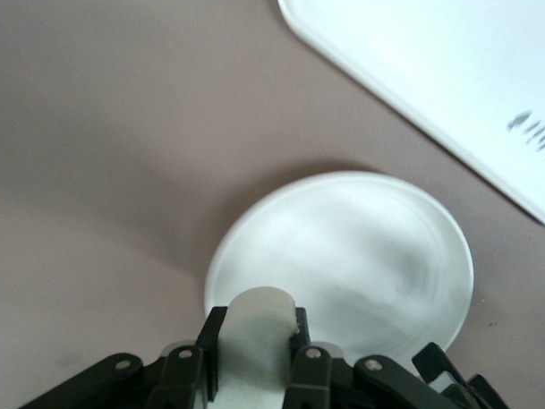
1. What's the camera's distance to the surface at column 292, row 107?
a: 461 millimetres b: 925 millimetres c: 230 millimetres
c
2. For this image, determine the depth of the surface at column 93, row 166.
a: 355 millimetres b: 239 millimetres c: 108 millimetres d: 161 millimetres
b
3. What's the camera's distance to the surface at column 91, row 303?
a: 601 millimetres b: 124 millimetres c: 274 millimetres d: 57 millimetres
c
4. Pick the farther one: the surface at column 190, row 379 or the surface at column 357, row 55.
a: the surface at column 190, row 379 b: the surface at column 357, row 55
b
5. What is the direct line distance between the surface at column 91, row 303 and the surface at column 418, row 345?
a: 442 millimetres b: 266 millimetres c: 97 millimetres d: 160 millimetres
b
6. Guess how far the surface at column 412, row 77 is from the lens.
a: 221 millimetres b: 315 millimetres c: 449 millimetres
a
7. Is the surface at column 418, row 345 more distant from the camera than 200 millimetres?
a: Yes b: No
a
